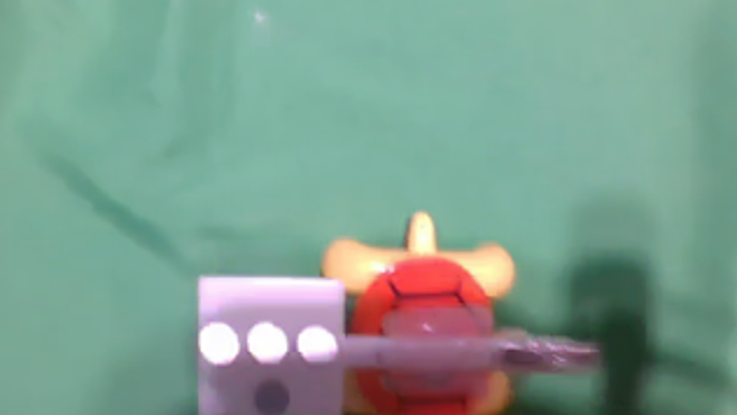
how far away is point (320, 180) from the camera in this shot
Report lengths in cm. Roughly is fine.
Approximately 32 cm.
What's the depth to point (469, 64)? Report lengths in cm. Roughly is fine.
The depth is 33 cm.
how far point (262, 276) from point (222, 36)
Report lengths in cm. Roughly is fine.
The distance is about 7 cm.
